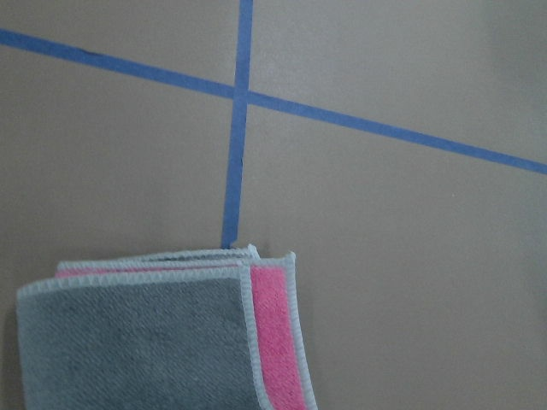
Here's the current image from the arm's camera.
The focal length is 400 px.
- Which one is closer up, pixel x=520, y=135 or pixel x=69, y=248?
- Pixel x=69, y=248
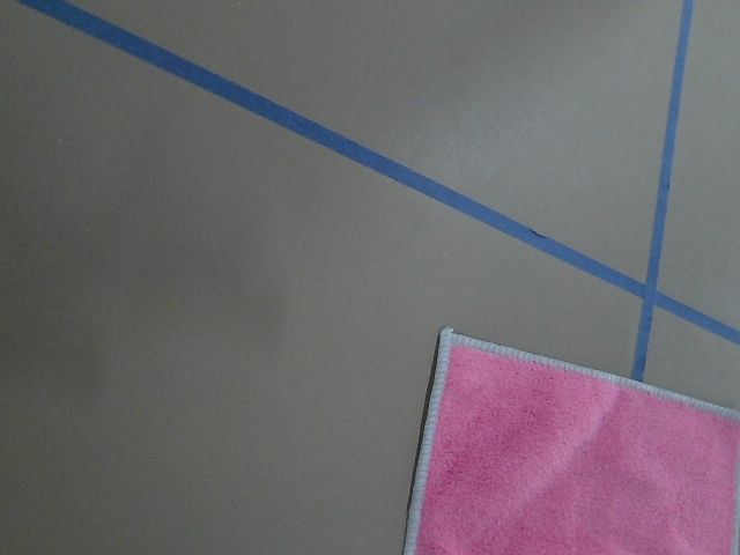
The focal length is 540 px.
- Which one is closer up, pixel x=293, y=312 or pixel x=713, y=342?
- Pixel x=293, y=312
